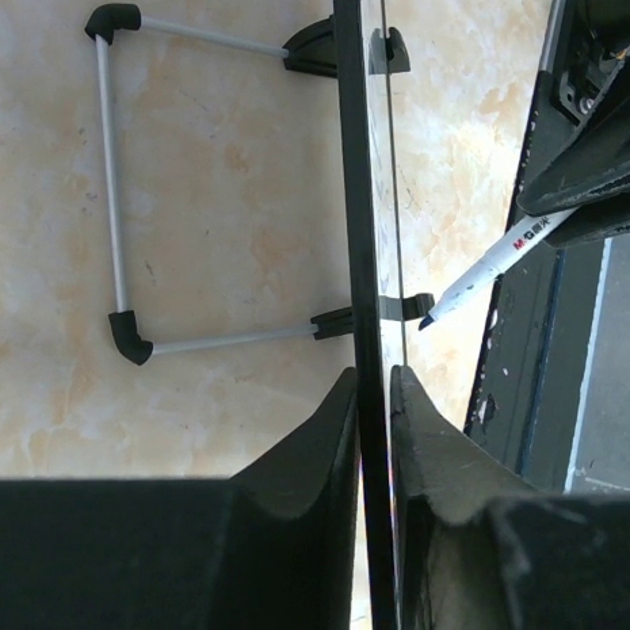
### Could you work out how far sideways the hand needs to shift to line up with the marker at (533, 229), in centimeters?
Right 5.4 centimeters.

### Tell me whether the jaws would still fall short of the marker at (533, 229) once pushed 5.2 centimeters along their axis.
Yes.

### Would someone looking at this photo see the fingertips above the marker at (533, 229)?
No.

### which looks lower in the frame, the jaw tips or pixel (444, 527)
Pixel (444, 527).

